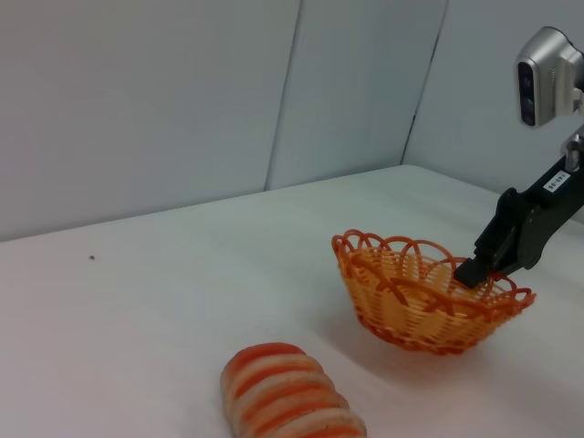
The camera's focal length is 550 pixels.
Between the surface at (120, 291) and the surface at (557, 268), which is at greater depth?
the surface at (557, 268)
Between the surface at (161, 416) and the surface at (78, 62), which is at greater depth?
the surface at (78, 62)
Between the surface at (169, 97) and the surface at (353, 329), which is at greater depth?
the surface at (169, 97)
In this picture, how far from the camera is the surface at (515, 234)?
38.4 cm
Work out how far the surface at (169, 97) is from the surface at (78, 62).
9.6 cm
